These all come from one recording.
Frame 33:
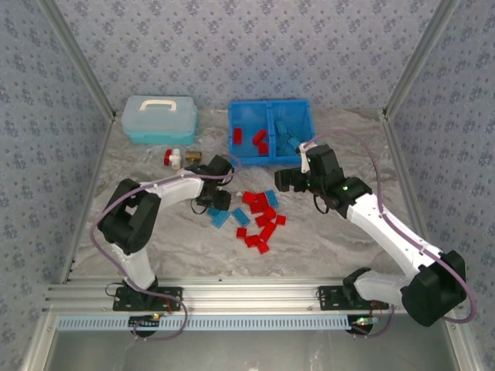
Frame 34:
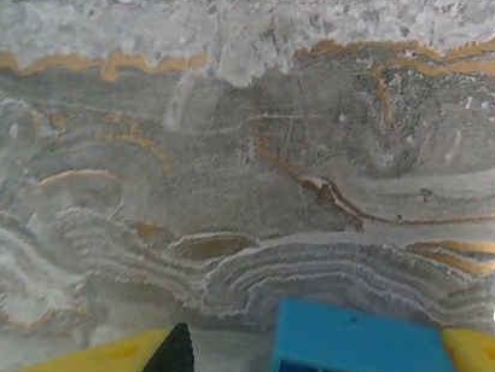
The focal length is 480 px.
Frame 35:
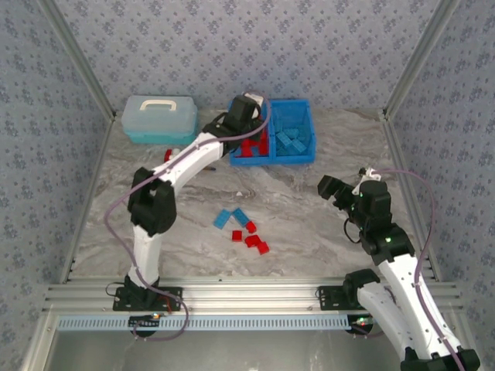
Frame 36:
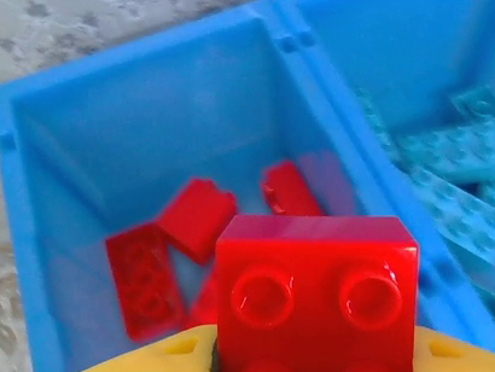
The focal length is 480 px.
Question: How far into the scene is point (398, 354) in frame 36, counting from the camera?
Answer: approx. 70 millimeters

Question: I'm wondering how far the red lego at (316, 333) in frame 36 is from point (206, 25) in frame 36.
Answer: approx. 212 millimeters

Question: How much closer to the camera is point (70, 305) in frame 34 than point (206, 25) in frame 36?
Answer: 149 millimeters

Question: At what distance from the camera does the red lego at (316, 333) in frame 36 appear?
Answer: approx. 73 millimeters

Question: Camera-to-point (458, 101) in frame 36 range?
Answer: approx. 318 millimeters

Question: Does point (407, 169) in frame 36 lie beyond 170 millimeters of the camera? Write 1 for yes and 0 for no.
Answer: 1

